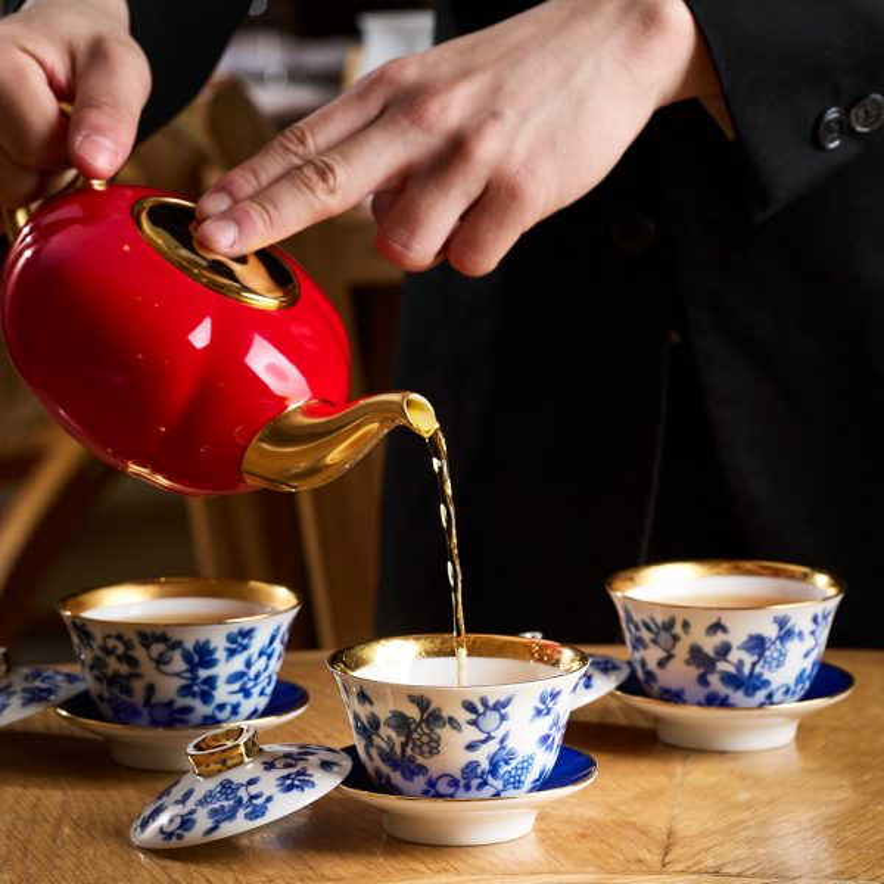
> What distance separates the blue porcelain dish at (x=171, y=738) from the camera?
Close to 40.8 inches.
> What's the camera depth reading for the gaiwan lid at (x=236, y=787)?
Estimated at 37.2 inches.
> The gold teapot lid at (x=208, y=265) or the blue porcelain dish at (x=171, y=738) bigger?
The blue porcelain dish, by longest dimension.
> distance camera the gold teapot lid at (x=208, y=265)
Looks like 39.9 inches.
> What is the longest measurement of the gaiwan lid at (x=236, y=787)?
Probably 3.5 inches.
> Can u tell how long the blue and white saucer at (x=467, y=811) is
close to 3.8 inches
